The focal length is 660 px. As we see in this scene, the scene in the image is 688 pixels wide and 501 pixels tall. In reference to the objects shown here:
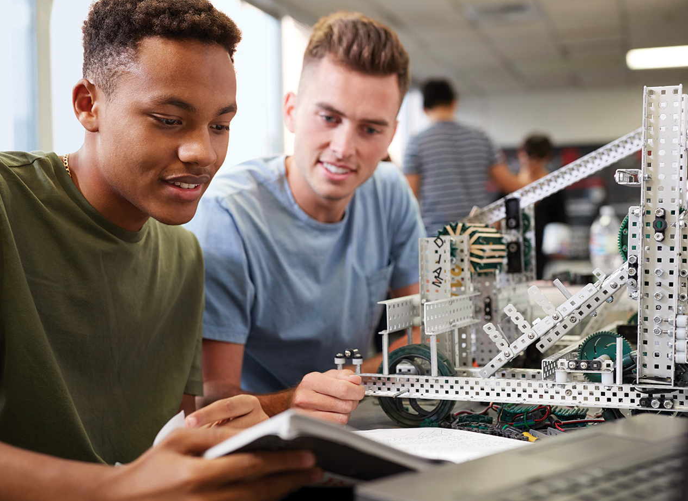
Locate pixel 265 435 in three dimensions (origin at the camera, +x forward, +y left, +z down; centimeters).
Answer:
(59, 7, 16)

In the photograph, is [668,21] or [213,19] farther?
[668,21]

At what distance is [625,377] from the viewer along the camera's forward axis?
117 centimetres

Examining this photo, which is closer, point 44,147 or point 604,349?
point 604,349

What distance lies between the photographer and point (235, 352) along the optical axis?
1.56 m

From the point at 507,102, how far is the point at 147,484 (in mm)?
10856

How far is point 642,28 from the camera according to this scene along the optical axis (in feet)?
22.4

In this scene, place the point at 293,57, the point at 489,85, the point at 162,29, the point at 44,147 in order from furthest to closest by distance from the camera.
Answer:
the point at 489,85 > the point at 293,57 > the point at 44,147 > the point at 162,29

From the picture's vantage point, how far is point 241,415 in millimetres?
988

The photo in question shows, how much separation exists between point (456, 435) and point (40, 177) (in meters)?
0.79

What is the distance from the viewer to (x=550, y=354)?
1589 mm

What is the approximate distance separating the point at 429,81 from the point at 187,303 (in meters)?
4.23

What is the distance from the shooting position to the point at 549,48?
7638mm

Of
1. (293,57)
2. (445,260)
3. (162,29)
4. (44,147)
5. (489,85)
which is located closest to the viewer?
(162,29)

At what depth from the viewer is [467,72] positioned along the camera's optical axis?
903cm

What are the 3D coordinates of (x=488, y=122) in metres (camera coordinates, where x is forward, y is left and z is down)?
(10.89, -2.35, -2.08)

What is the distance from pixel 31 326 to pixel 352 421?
617mm

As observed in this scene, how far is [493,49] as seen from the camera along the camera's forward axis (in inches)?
306

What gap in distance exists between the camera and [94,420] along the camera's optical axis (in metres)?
1.11

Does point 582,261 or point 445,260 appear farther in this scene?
point 582,261

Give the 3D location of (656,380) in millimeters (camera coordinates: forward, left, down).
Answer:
(1119, -524, 219)

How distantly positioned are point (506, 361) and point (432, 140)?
146 inches

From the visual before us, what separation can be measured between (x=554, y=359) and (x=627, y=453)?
59 centimetres
